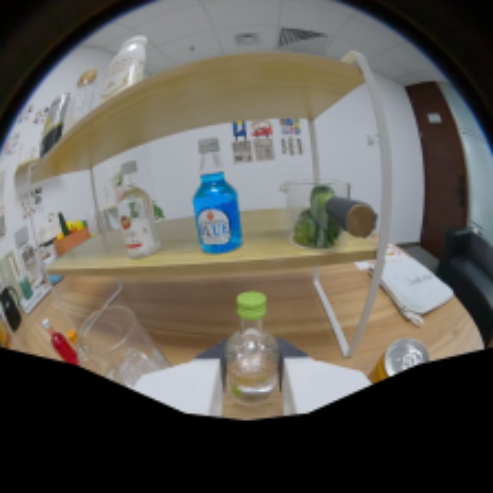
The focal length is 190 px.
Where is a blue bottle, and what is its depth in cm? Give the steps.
Location: (216, 205)
Endpoints: (195, 197), (237, 193)
Apparent span = sqrt((237 - 195)**2 + (197 - 193)**2) = 42 px
Physical span ~ 3.5 cm
Distance = focal length * physical span / apparent span = 190 * 3.5 / 42 = 15.8 cm
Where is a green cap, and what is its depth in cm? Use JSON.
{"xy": [252, 304], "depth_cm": 9.7}
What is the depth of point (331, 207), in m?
0.116
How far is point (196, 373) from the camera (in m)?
0.077
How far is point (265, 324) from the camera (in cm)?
28.8
